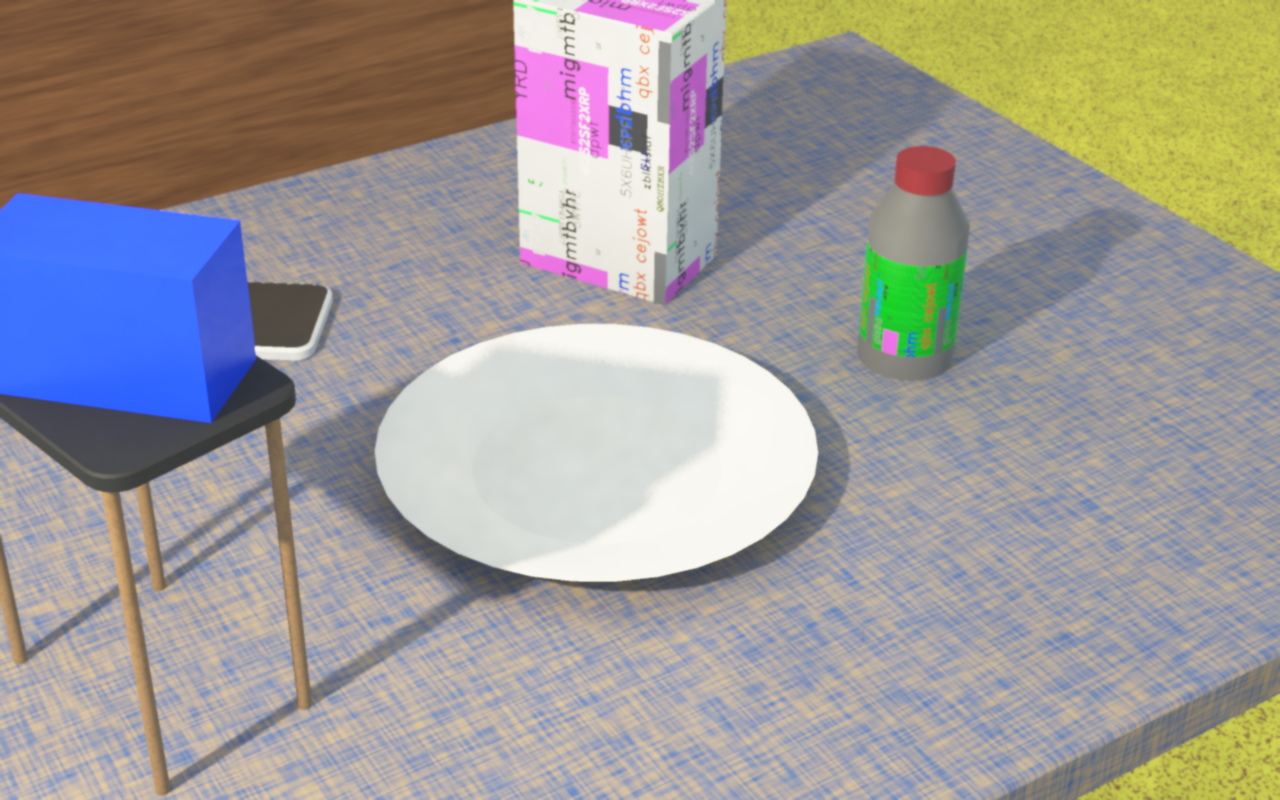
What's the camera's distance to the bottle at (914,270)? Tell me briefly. Looks like 98.9 centimeters.
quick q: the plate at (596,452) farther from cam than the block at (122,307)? yes
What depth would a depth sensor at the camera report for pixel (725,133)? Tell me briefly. It's about 126.9 centimeters away.
